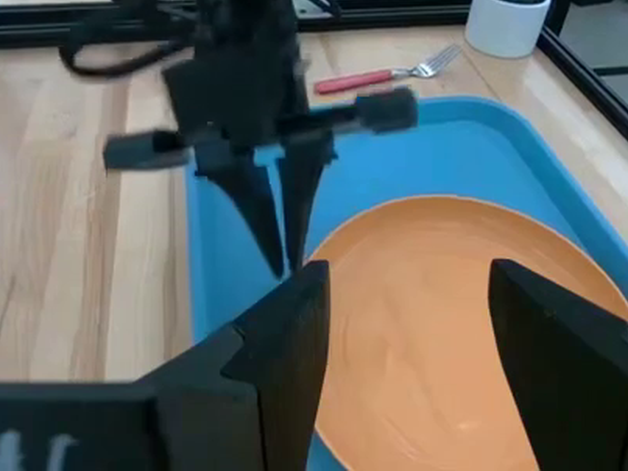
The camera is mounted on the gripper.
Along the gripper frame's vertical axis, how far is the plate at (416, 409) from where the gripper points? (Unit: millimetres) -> 186 millimetres down
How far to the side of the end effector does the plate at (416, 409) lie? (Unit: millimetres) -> 26 millimetres right
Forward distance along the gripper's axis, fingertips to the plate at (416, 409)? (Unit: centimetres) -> about 15.7 centimetres
